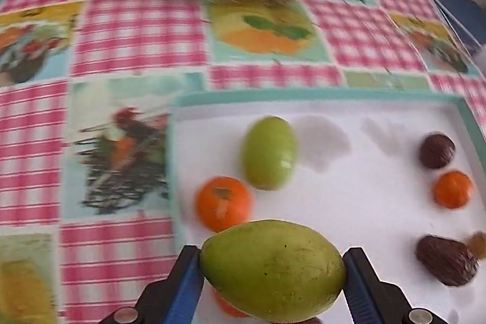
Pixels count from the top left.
Before I pick it up, is the green mango wider than 0.03 m?

yep

Is the small tan fruit or is the green mango the farther one from the camera? Reply in plain English.

Of the small tan fruit and the green mango, the one with the larger depth is the small tan fruit.

What's farther from the viewpoint: the checked tablecloth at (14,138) or the white tray? Reply in plain English.

For the checked tablecloth versus the white tray, the deeper object is the white tray.

